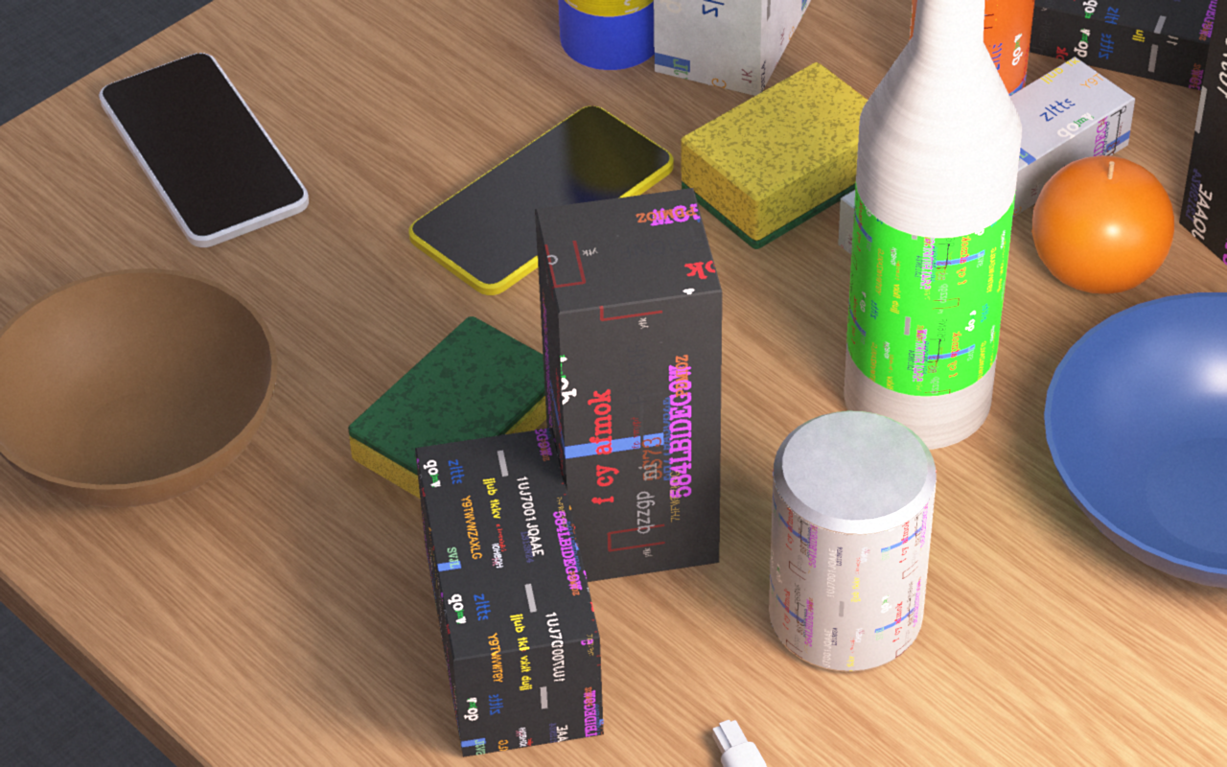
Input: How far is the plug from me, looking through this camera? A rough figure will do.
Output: around 1.3 m
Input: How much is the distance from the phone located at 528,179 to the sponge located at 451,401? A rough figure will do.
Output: around 0.2 m
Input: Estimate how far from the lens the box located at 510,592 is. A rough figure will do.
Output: around 1.3 m
